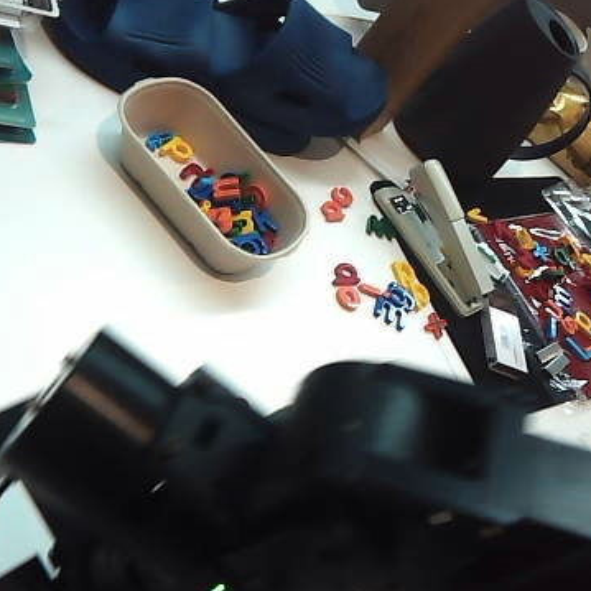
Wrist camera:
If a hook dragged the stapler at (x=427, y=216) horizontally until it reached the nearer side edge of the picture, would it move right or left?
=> Right
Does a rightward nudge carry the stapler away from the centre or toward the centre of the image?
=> Away from the centre
